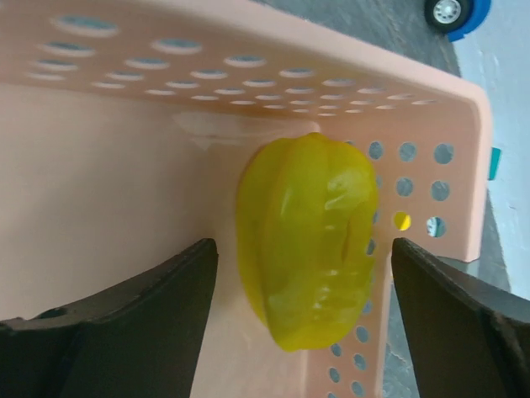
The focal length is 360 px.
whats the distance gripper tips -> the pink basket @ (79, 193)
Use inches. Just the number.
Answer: 3.2
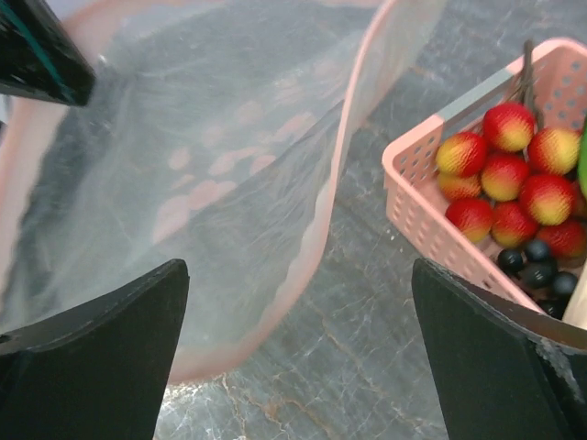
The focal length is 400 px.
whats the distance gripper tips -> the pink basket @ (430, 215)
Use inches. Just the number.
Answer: 6.1
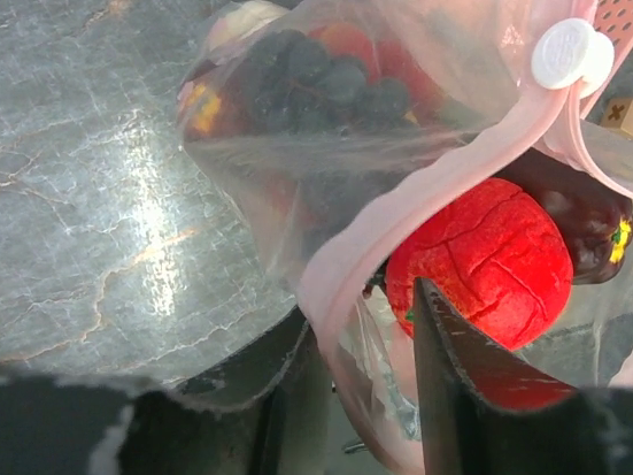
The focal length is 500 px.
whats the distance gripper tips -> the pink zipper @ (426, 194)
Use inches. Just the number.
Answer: 1.8
